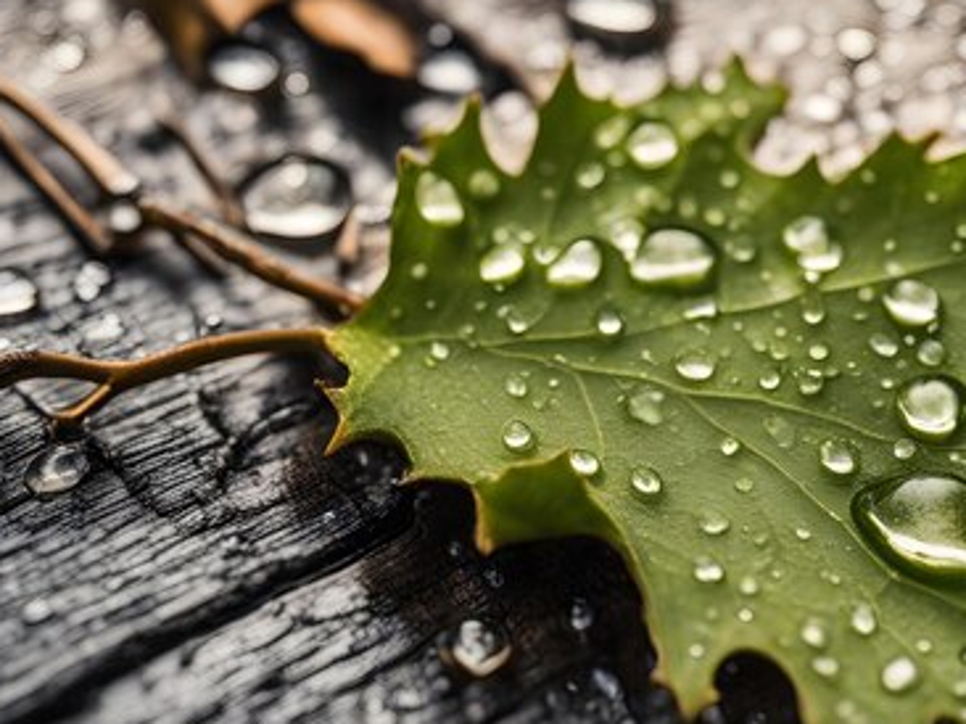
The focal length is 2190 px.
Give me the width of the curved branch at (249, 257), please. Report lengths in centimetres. The curved branch at (249, 257) has a width of 0.2 centimetres.
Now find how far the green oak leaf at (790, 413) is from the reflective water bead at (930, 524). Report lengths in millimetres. The 3D distance between the reflective water bead at (930, 524) and the green oak leaf at (790, 413) comes to 14 millimetres.
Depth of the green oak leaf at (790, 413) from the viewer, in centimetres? The green oak leaf at (790, 413) lies at roughly 15.9 centimetres from the camera.
